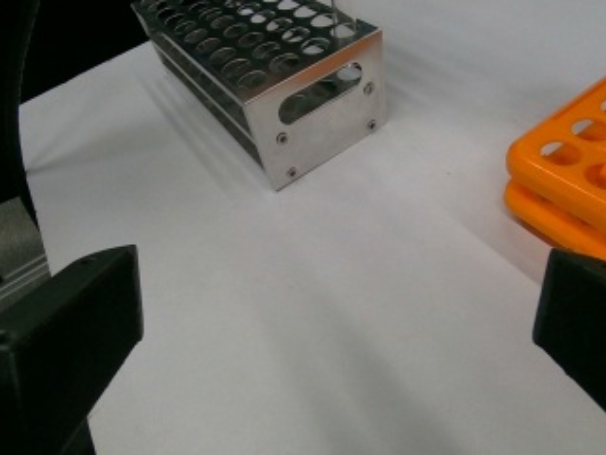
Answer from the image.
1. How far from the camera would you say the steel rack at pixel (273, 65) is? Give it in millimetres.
257 mm
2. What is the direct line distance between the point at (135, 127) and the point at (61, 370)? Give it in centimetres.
36.3 cm
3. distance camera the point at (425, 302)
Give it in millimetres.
217 mm
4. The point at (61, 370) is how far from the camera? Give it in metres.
0.065 m
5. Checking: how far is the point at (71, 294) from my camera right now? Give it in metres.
0.070 m
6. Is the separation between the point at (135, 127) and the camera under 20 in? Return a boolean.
true
